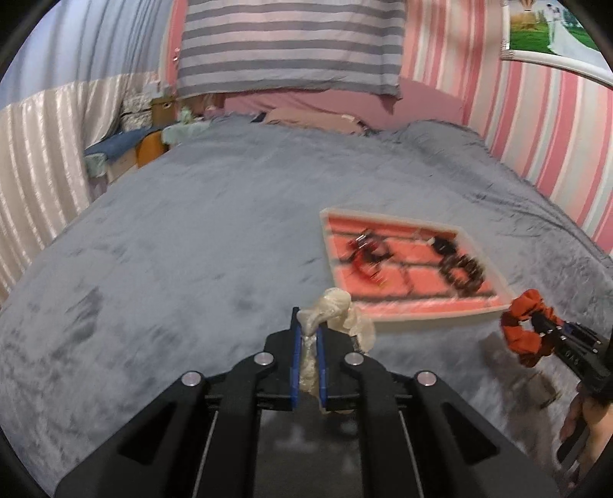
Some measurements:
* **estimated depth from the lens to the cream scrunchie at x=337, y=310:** 114 mm
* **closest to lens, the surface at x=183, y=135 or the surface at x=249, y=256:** The surface at x=249, y=256
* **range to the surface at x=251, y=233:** 400 mm
